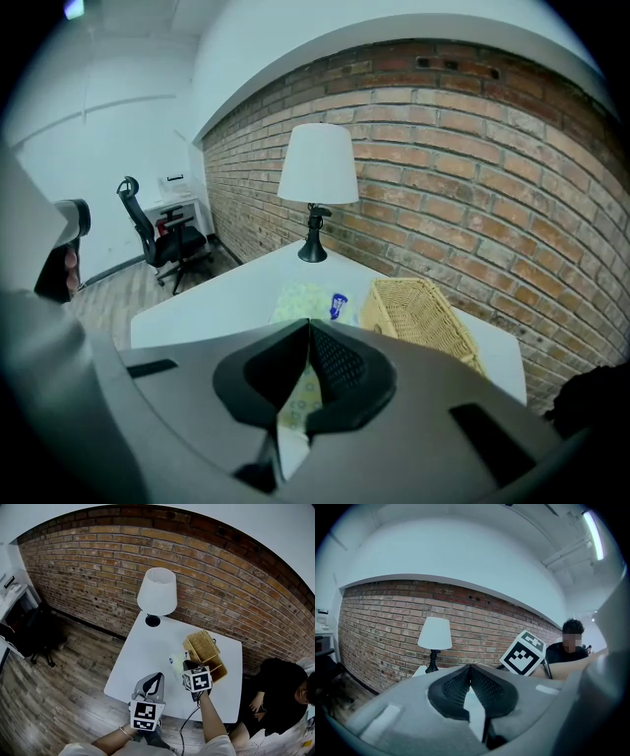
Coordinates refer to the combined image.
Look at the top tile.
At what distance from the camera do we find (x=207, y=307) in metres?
0.277

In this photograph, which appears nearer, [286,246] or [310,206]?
[310,206]

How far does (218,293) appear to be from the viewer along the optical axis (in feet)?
1.046

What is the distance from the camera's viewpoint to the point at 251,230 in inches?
43.40

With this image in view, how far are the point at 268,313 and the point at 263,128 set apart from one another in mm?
875

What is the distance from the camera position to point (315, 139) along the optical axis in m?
0.267

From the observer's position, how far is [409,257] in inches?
16.45

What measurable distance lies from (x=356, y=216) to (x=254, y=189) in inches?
27.92

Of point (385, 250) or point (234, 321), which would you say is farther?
point (385, 250)

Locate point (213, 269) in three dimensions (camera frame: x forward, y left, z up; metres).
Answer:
(1.525, 1.140, -0.241)

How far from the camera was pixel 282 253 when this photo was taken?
1.618 ft

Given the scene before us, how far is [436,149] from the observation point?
10.69 inches

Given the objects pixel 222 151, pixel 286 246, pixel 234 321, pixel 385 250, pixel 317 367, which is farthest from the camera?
pixel 222 151

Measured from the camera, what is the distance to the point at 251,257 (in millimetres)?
1296

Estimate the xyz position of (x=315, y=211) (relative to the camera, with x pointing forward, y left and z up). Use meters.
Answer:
(0.407, -0.007, 0.101)

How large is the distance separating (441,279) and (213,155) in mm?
1991

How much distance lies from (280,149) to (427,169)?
617 millimetres
